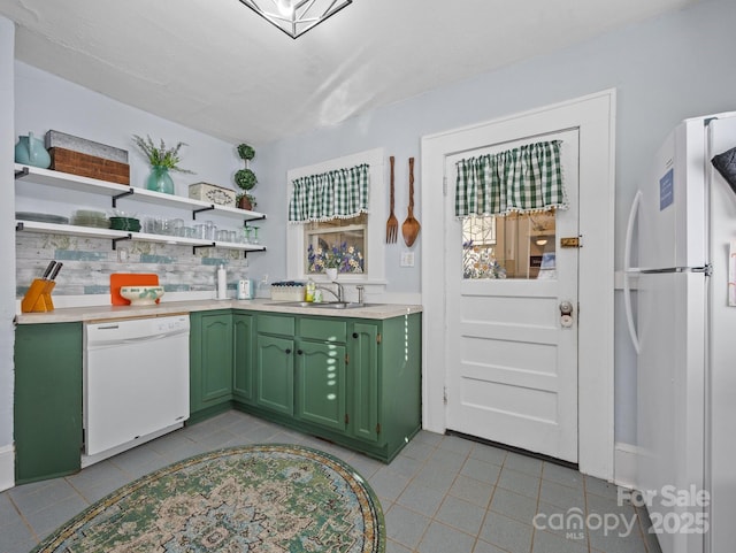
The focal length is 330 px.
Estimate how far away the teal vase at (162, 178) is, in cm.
277.7
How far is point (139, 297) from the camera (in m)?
2.53
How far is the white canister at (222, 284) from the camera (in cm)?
321.5
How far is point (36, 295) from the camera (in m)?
2.03
